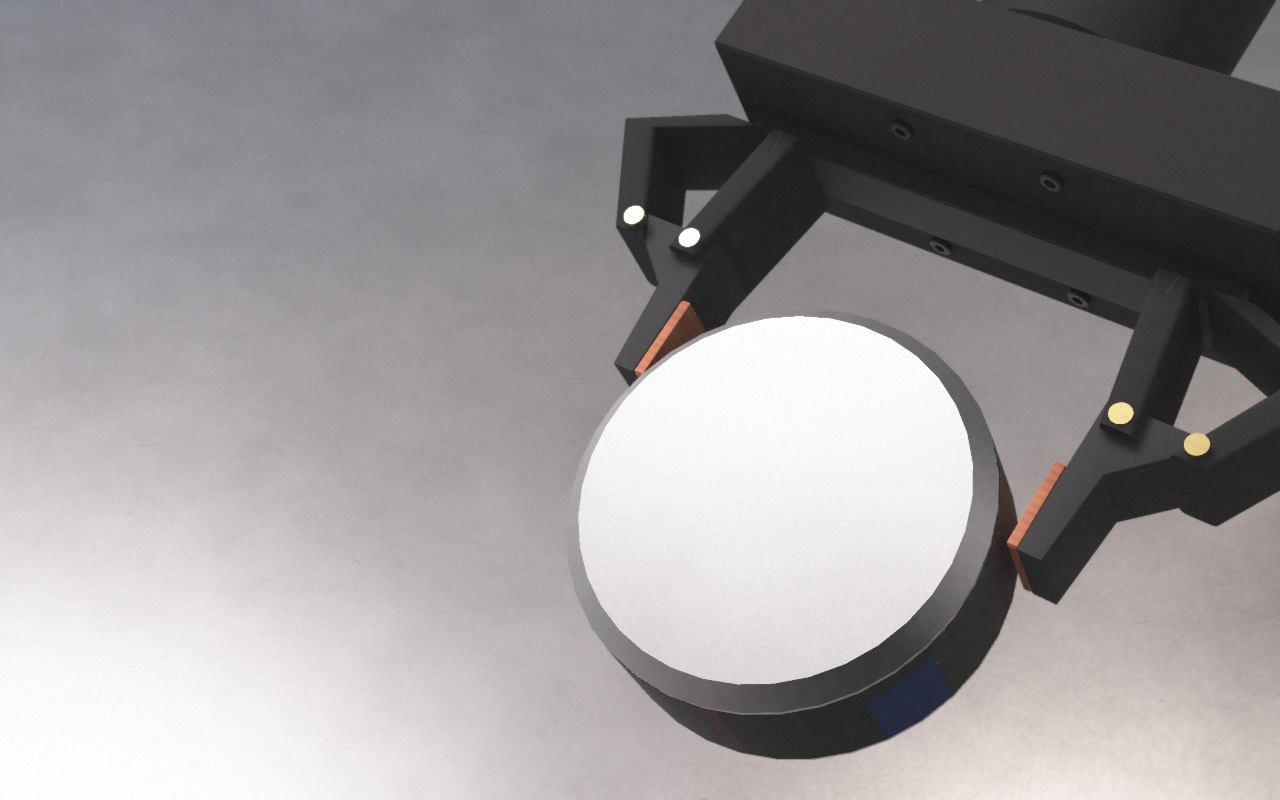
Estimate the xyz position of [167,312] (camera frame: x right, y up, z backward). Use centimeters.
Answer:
(-21.3, 3.9, -84.7)

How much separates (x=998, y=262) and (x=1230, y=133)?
72 mm

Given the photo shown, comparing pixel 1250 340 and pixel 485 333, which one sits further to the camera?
pixel 485 333

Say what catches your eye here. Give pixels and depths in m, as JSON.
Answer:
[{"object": "can", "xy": [795, 534], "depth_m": 0.350}]

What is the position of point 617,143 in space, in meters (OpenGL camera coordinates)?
(-0.011, 0.130, -0.958)

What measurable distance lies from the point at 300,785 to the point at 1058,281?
0.389 m

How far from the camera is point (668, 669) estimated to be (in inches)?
13.61

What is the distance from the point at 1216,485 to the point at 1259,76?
76.0 centimetres

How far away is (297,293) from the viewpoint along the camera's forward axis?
861 mm

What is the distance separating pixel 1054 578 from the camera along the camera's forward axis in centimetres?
34.9

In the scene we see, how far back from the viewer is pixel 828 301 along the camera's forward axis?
88.0cm

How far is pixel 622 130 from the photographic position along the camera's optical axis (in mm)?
966

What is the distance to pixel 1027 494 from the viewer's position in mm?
799

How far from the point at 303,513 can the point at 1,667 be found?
0.131 meters

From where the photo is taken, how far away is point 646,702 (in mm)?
709

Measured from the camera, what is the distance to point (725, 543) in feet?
1.161

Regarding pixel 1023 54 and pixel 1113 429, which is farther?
pixel 1023 54

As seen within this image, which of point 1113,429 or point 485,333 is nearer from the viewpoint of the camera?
point 1113,429
